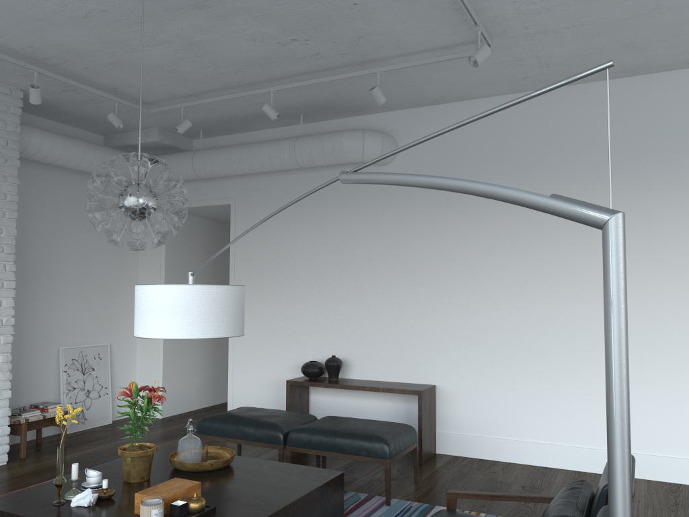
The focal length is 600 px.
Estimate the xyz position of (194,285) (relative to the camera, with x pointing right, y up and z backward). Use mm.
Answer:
(-555, -101, -2212)

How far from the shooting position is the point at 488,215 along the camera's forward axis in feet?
17.5

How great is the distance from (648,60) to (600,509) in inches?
146

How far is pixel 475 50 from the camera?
425cm

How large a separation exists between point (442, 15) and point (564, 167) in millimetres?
1925

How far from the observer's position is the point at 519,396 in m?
5.13

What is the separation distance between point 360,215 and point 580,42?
2515 millimetres

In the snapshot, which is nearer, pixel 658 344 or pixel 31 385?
pixel 658 344

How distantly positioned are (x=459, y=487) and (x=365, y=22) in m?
3.39

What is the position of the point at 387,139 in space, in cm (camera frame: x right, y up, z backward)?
(40, 112, -563)

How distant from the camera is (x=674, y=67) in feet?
15.4

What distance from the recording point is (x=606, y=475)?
8.32ft

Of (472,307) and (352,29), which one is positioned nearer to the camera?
(352,29)

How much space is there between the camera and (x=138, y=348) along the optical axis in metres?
7.13

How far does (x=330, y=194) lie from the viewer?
6.08m

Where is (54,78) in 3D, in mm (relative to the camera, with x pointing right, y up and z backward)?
(-2311, 1433, -4750)

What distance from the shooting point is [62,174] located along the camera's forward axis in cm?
627

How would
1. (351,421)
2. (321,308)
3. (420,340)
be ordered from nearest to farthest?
(351,421) < (420,340) < (321,308)

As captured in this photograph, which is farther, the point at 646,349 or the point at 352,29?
the point at 646,349

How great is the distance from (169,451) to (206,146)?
12.8ft

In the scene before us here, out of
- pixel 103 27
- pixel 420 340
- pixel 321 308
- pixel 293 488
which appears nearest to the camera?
pixel 293 488

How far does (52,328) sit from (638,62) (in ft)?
19.4

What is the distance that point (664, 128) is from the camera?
187 inches
